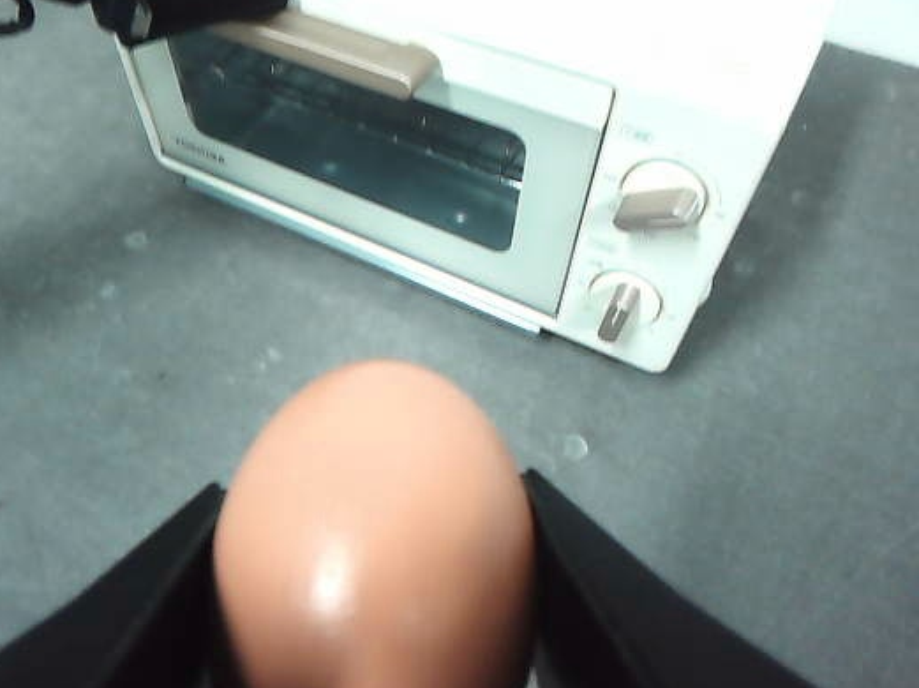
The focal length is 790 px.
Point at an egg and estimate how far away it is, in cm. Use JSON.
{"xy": [376, 533], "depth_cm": 8.5}
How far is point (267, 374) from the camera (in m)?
0.481
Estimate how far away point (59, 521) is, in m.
0.428
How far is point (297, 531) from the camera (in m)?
0.088
